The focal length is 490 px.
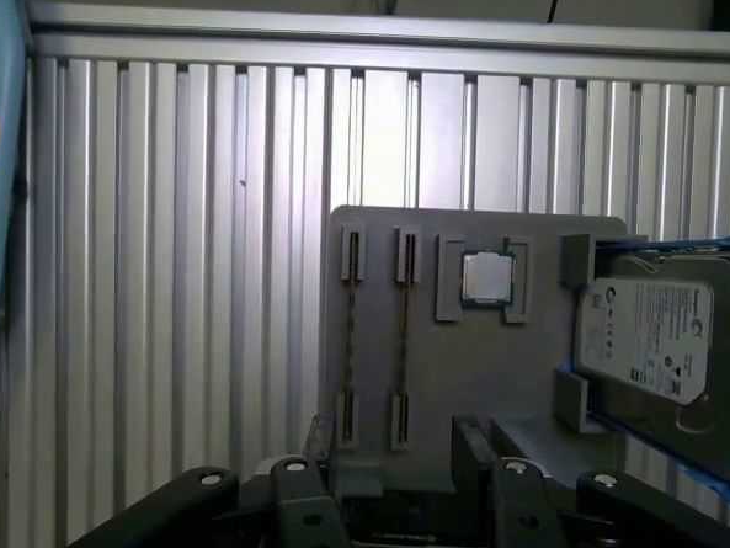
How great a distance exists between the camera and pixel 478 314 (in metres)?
0.33

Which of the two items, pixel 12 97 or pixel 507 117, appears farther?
pixel 507 117

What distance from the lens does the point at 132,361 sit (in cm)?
33.1

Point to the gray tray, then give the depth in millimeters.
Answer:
(458,372), 334 millimeters

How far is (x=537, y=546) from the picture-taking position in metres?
0.08

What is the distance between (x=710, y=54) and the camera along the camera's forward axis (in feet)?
1.13

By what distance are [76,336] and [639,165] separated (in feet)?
1.34

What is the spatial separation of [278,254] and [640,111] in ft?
0.90

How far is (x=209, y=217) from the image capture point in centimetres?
33.2

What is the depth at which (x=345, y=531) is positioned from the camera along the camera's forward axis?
0.08 meters

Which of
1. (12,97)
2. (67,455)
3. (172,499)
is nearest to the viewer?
(172,499)

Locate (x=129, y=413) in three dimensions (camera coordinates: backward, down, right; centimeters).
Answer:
(-33.2, 9.6, -16.3)

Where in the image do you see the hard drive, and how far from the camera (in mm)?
[655,340], 253 mm

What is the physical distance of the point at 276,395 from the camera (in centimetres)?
33.6

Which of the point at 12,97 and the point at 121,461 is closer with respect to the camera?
the point at 12,97

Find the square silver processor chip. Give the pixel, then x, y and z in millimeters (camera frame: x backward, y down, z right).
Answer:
(489, 280), at (-322, 4, 82)

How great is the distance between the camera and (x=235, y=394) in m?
0.34

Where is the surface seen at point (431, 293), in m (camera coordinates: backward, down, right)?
(-0.330, 0.013, 0.045)

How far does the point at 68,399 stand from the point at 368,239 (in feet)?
0.77

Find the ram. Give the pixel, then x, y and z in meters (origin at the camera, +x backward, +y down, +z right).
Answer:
[403, 335], at (-0.329, 0.041, 0.026)

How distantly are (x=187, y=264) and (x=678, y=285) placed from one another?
29.1cm
